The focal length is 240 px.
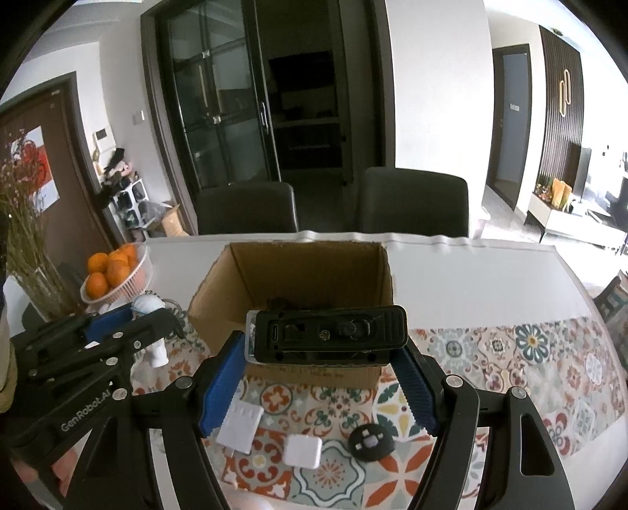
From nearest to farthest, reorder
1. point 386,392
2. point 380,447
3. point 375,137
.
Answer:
point 380,447 < point 386,392 < point 375,137

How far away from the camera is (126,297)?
467 millimetres

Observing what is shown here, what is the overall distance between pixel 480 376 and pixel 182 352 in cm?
51.7

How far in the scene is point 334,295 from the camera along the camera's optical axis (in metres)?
0.392

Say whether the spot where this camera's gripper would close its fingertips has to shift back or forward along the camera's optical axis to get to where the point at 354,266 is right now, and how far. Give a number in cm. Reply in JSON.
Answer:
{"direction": "forward", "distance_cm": 21.6}

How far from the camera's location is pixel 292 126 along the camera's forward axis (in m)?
2.669

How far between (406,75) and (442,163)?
0.545 m

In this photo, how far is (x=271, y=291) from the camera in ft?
1.342

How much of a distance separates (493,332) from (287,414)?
375 mm

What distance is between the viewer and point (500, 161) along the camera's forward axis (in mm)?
2443

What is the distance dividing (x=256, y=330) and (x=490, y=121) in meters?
1.561

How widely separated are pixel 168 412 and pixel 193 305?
23.2 cm

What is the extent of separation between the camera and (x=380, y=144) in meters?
1.330

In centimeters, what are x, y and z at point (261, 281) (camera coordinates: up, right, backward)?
(-1.9, -9.4, -39.8)

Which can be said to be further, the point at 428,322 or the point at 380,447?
the point at 428,322

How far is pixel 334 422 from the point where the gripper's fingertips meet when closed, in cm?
22.7

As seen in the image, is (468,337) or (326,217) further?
(326,217)

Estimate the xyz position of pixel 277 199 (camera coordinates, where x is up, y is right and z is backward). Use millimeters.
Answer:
(203, -116, -669)

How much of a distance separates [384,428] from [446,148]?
1.389 m

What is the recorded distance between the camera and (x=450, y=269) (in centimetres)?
48.5

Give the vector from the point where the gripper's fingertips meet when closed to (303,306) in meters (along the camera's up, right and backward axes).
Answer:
(-0.027, -0.027, -0.294)

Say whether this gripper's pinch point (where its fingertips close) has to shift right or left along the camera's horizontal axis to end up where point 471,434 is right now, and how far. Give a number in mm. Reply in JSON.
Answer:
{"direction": "right", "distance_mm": 43}

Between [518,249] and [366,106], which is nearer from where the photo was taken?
[518,249]

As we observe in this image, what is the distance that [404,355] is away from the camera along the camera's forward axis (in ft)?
0.302

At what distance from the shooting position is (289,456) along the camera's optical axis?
22.4 cm

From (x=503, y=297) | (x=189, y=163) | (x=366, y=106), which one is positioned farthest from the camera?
(x=189, y=163)

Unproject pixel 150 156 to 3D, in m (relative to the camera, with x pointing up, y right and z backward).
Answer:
(0.862, -1.268, -1.356)
